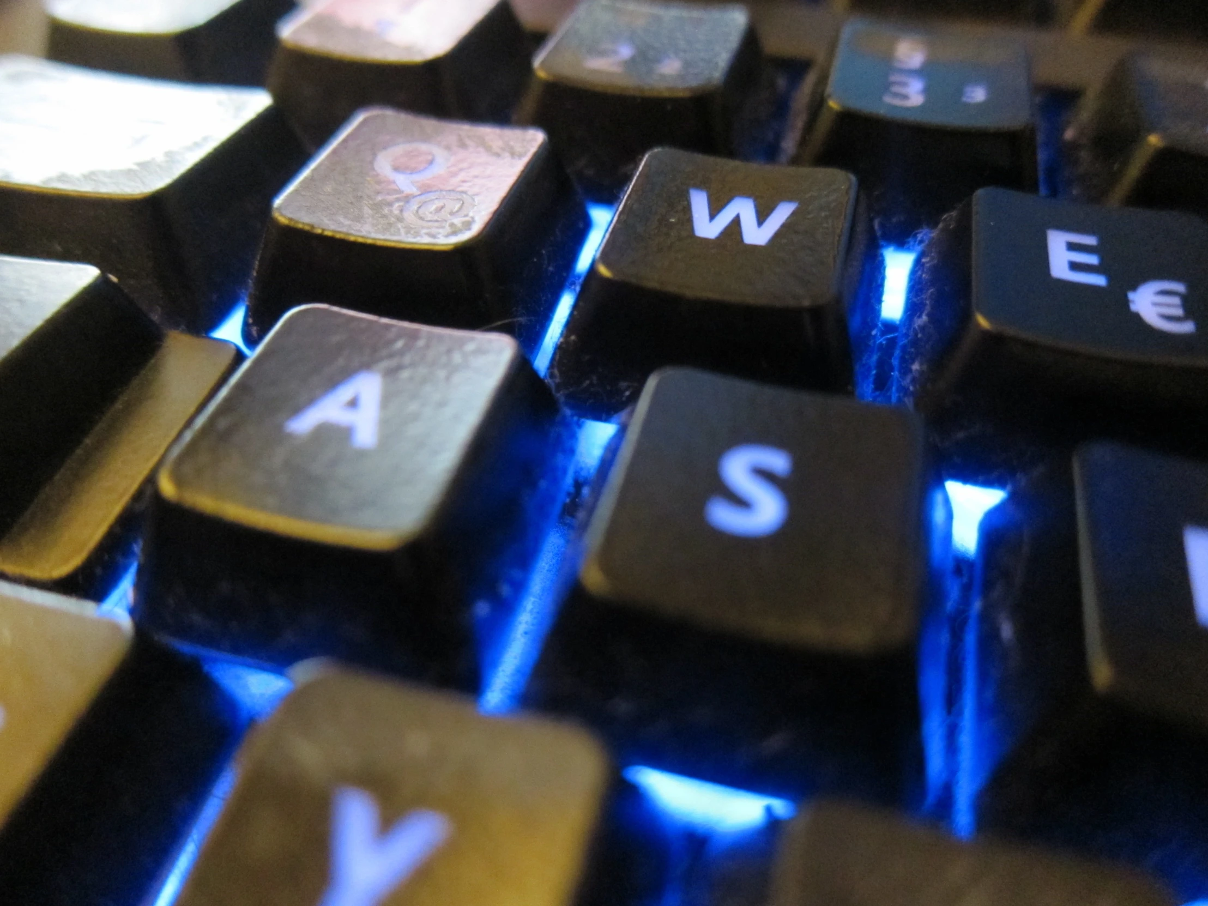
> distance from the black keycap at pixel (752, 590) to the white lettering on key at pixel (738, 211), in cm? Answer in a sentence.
A string stretched from the black keycap at pixel (752, 590) to the white lettering on key at pixel (738, 211) would measure 2.5 cm.
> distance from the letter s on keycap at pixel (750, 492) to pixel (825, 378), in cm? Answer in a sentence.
A string stretched from the letter s on keycap at pixel (750, 492) to pixel (825, 378) would measure 1.2 cm.
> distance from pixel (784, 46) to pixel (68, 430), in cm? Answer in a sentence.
A string stretched from pixel (784, 46) to pixel (68, 430) would measure 5.4 cm.
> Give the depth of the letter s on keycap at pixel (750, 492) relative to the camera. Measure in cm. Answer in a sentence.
From where the picture was taken, the letter s on keycap at pixel (750, 492) is about 5.3 cm away.
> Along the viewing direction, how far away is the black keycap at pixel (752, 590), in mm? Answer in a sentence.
The black keycap at pixel (752, 590) appears at a camera distance of 50 mm.
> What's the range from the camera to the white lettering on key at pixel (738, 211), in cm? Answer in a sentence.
The white lettering on key at pixel (738, 211) sits 6.6 cm from the camera.
